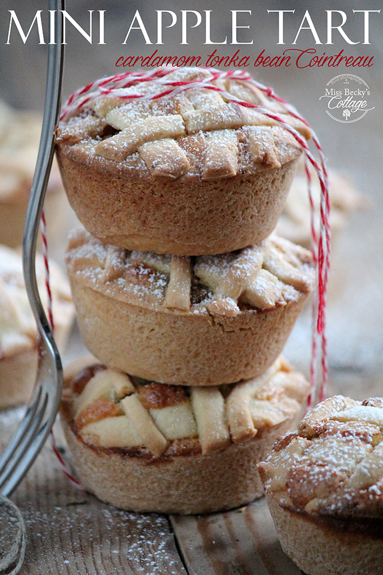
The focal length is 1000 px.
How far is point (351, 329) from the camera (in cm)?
44.3
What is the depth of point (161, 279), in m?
0.298
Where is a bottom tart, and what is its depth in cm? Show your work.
Position in the image: (174, 436)
Edges: (68, 440), (290, 428)
Size in the image = sqrt((290 - 68)^2 + (440 - 428)^2) = 222 px
Actual size ≈ 6.9 cm
Distance from the camera = focal length * actual size / size in the image = 1000 * 6.9 / 222 = 31.1 cm
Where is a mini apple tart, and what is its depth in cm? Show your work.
Position in the image: (178, 164)
Edges: (60, 164), (296, 164)
Size in the image = 296 - 60 = 236 px
Actual size ≈ 6.8 cm
Distance from the camera = focal length * actual size / size in the image = 1000 * 6.8 / 236 = 28.8 cm
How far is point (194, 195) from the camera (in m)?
0.280
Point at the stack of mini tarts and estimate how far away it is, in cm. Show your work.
Position in the image: (181, 292)
Edges: (178, 510), (181, 72)
Size in the image = sqrt((181 - 178)^2 + (510 - 72)^2) = 438 px
Actual size ≈ 13.2 cm
Distance from the camera = focal length * actual size / size in the image = 1000 * 13.2 / 438 = 30.1 cm
